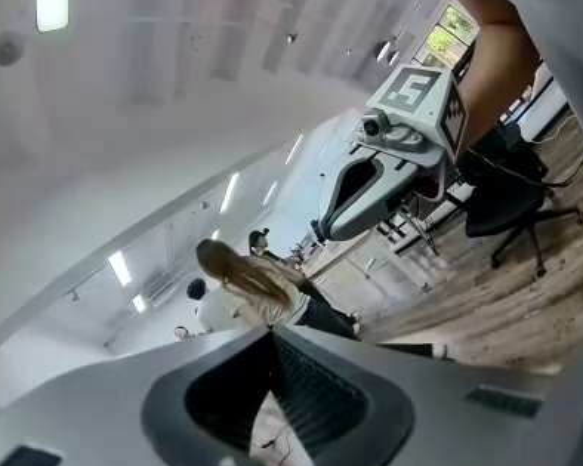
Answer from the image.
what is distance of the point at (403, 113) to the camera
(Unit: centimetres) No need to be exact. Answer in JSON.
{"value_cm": 19}
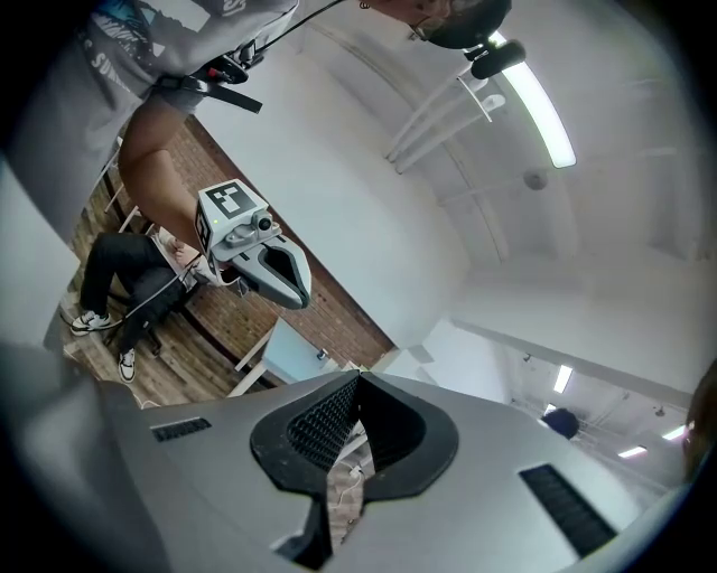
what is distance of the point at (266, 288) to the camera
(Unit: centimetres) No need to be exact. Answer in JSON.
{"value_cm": 18}
